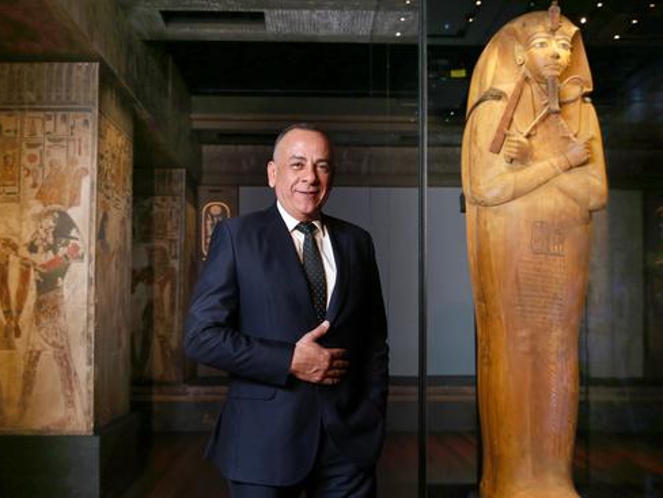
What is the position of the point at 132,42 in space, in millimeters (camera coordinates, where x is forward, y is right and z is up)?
(4343, -1286, 1330)

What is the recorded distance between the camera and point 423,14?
3.01 meters

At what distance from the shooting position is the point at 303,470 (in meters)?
1.76

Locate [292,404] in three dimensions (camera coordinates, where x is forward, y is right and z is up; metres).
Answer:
(1.78, -0.10, -0.41)

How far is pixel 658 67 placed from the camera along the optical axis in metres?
3.67

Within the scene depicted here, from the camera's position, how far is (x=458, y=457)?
131 inches

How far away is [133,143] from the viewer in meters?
4.56

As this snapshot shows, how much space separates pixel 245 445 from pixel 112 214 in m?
2.99

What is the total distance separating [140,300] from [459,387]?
220cm

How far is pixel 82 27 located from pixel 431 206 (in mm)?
2137

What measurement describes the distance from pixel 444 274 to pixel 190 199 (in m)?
1.75

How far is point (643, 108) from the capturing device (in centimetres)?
372

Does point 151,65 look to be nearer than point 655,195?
No

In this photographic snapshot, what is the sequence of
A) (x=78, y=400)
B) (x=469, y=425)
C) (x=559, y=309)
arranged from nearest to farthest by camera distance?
(x=559, y=309), (x=469, y=425), (x=78, y=400)

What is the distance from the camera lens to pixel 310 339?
176 centimetres

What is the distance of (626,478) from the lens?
3.74 metres

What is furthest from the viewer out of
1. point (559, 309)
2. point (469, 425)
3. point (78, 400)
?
point (78, 400)

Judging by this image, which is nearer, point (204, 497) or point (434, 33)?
point (434, 33)

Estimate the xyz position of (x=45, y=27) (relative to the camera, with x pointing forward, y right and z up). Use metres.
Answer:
(3.62, -1.54, 1.19)

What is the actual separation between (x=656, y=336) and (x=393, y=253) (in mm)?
1530

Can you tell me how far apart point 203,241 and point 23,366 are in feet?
4.36

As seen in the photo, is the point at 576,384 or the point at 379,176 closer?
the point at 576,384

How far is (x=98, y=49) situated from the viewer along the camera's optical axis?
393 cm
